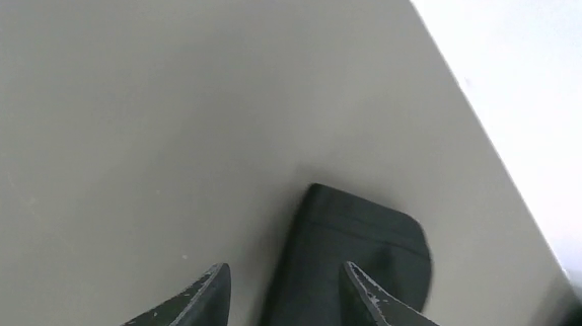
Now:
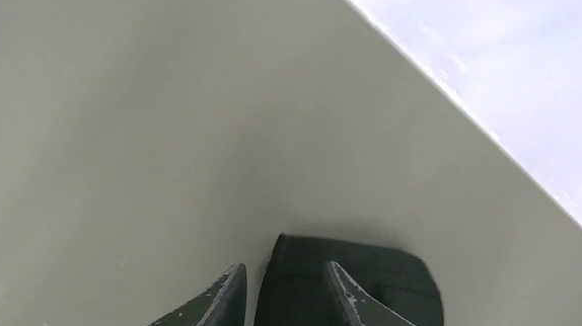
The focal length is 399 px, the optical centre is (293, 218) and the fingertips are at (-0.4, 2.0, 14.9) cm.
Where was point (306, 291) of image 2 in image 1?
[329, 238]
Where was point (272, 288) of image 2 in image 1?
[301, 232]
